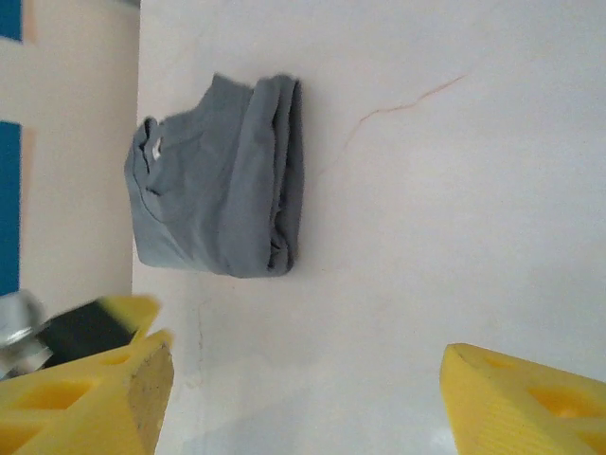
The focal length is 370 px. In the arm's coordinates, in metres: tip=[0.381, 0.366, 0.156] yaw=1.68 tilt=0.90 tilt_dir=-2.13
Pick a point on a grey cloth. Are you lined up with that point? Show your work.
Grey cloth: pixel (215, 204)
Where the gripper would land if lowered vertically: (495, 300)
Error right in the picture ≈ -0.190 m
Error up in the picture ≈ 0.060 m
Picture right, in the arm's axes = (cos(yaw), sin(yaw)) = (cos(1.68), sin(1.68)) = (-0.109, 0.994)
Picture up, in the arm's axes = (-sin(yaw), cos(yaw)) = (-0.994, -0.109)
Move = error right * picture right + error up * picture up = -0.190 * (-0.109, 0.994) + 0.060 * (-0.994, -0.109) = (-0.039, -0.195) m
Goal = tip + move = (0.381, 0.366) + (-0.039, -0.195) = (0.342, 0.171) m
Distance to move = sqrt((-0.039)^2 + (-0.195)^2) = 0.199 m
Lined up (within 0.02 m)? 0.199 >= 0.02, so no
